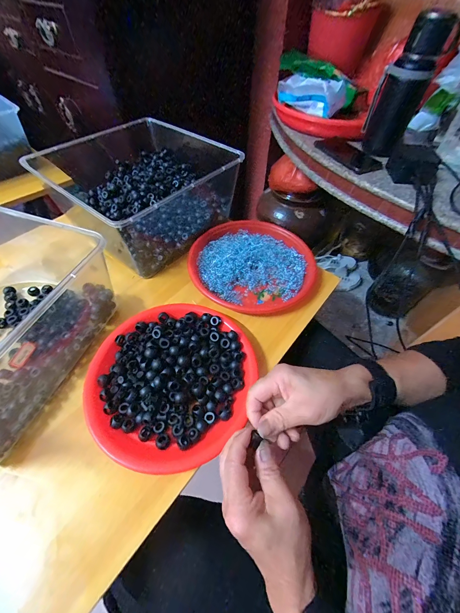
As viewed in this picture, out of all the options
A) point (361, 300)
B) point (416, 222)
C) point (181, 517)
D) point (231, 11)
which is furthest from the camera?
point (361, 300)

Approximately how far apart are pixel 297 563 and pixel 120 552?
19.2 cm

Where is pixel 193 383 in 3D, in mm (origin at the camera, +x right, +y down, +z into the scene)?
(-51, 107, 344)

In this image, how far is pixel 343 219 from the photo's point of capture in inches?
40.10

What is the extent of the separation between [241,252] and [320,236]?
30.65 inches

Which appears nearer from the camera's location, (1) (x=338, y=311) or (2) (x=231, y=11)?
(2) (x=231, y=11)

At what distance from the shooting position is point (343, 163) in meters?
0.579

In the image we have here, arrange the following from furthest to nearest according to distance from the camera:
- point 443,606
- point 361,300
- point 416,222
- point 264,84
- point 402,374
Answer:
point 361,300
point 264,84
point 416,222
point 402,374
point 443,606

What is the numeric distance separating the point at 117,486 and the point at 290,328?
0.323 metres

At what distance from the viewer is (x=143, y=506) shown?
0.285 m

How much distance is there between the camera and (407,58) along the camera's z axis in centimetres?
50.3

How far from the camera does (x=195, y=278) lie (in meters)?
0.457

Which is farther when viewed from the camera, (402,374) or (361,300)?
(361,300)

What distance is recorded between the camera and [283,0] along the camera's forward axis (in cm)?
54.4

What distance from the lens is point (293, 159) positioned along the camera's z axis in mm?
725

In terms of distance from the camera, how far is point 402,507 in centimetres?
18.4

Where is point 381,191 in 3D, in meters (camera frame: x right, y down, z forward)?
(0.323, -0.245, 0.532)

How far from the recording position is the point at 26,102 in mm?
1031

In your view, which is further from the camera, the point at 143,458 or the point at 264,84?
the point at 264,84

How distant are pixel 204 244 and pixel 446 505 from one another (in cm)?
48.4

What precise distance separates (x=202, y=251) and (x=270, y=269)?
14.4 cm

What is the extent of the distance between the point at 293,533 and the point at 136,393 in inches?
9.03

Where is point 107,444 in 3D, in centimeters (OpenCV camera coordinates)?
(-14.6, 16.6, 29.8)
